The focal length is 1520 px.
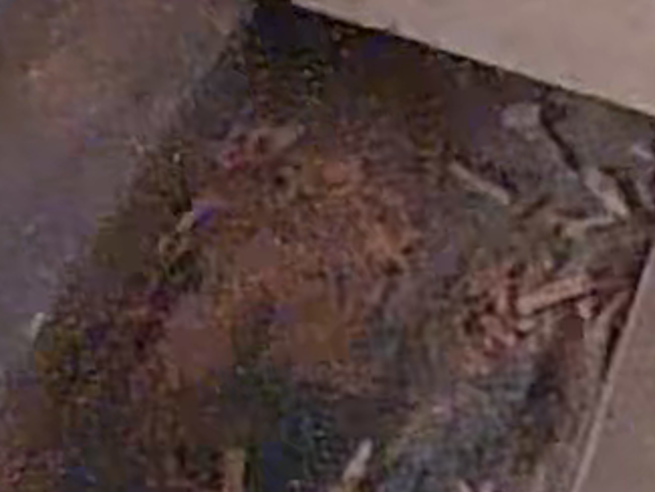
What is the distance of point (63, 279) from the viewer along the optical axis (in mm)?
706

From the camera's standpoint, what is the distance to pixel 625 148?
0.768 meters

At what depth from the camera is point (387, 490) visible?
670 millimetres

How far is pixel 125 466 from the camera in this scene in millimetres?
656

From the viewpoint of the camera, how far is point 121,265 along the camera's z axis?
71.9 centimetres

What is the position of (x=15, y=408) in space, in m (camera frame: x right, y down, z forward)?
(-0.137, 0.071, 0.658)

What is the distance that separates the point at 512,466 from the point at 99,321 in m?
0.199

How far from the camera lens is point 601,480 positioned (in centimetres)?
60.7

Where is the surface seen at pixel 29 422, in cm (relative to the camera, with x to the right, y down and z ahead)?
(-13.0, 7.7, 65.5)

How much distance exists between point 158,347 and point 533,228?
195 mm

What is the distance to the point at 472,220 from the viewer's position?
75.5cm

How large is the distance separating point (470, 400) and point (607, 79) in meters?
0.161

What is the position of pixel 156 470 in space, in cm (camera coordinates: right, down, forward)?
(-7.5, 9.9, 65.9)

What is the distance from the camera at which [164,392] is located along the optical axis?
68.1 cm

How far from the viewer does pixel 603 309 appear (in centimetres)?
71.3
